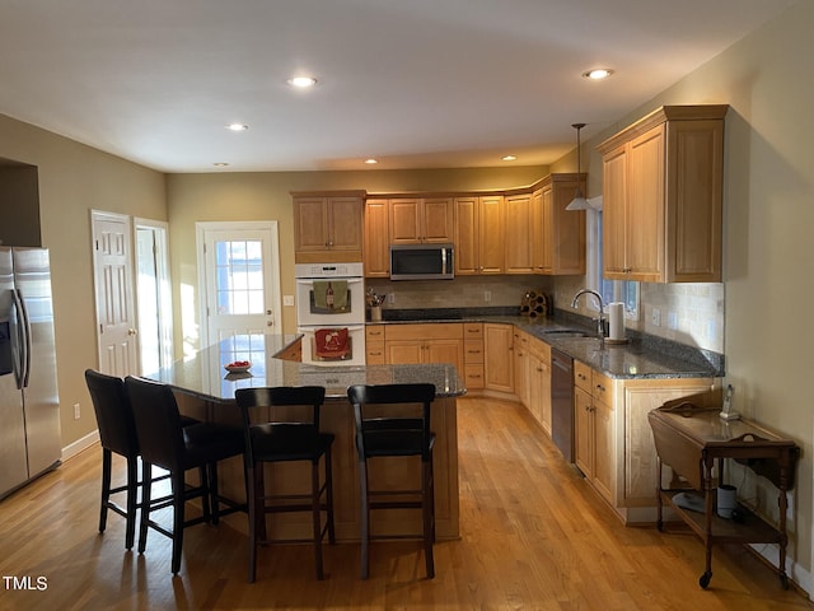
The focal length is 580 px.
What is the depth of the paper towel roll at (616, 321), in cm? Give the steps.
Opposite edges: (615, 301), (616, 341)
Real size ≈ 29.3 cm
Apparent size = √((616 − 615)² + (341 − 301)²) = 40 px
Depth = focal length × real size / apparent size = 580 × 29.3 / 40 = 424.9 cm
